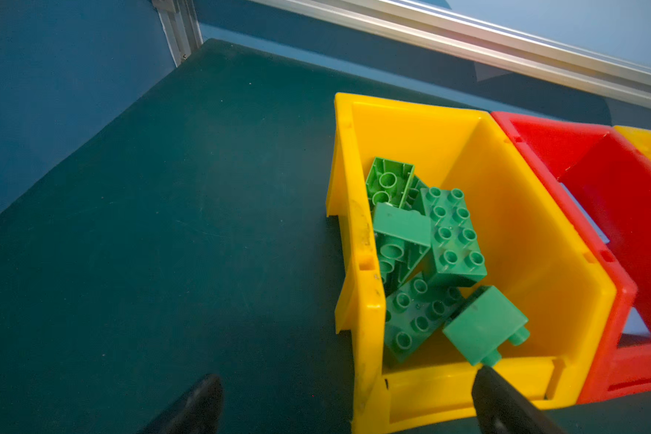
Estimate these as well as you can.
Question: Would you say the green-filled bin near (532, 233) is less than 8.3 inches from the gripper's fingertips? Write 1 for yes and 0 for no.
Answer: 1

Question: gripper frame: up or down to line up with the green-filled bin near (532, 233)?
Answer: up

